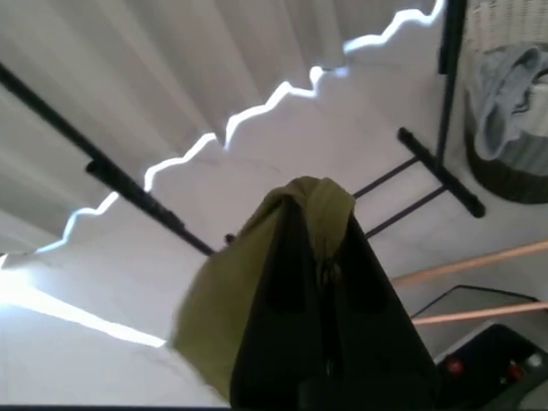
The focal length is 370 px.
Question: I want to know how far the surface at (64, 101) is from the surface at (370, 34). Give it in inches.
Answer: Roughly 46.5 inches.

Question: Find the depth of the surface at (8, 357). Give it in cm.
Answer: Roughly 135.3 centimetres.

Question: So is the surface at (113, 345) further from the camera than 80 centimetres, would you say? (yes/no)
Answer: Yes.

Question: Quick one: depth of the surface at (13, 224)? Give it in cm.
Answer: Roughly 137.5 centimetres.

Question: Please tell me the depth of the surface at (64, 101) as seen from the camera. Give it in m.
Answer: Roughly 1.177 metres.

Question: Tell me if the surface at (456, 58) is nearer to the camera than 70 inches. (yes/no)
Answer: Yes.

